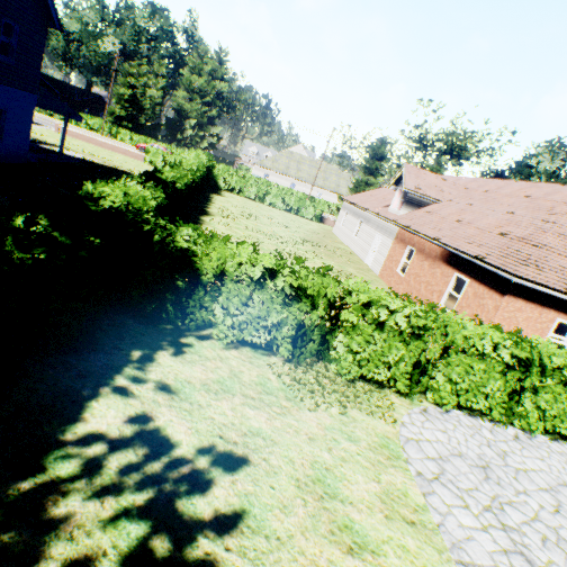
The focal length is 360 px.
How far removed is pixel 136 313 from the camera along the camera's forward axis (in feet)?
27.0

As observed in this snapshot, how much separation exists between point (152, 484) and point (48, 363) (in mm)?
2755

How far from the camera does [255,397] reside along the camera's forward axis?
6.96m

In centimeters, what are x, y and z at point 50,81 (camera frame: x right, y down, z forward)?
(-3986, -3452, 5797)

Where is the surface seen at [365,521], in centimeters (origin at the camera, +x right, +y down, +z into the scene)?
(113, 330, 530)

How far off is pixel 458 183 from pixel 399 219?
5204 mm

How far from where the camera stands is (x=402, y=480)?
6.34 metres

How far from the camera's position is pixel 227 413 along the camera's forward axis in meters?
6.28

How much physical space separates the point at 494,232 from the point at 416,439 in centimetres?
1125

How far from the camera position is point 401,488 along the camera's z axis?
6.15 metres

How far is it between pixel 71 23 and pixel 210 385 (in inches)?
3559

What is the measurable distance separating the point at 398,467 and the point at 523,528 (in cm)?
212

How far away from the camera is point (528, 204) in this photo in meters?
17.0

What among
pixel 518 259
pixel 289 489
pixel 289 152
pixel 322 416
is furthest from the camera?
pixel 289 152

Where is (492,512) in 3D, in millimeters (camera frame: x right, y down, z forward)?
(3490, 3818, 6431)

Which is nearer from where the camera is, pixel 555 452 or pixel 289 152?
pixel 555 452

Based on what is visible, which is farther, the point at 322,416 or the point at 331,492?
the point at 322,416

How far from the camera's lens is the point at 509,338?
342 inches

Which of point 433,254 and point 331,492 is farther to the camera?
point 433,254

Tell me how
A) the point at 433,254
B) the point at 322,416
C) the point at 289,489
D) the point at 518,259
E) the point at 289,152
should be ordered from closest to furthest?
the point at 289,489 → the point at 322,416 → the point at 518,259 → the point at 433,254 → the point at 289,152

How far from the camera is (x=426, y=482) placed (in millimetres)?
6532

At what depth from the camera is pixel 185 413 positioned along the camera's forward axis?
5.92 m

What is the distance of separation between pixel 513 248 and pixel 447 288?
9.62ft
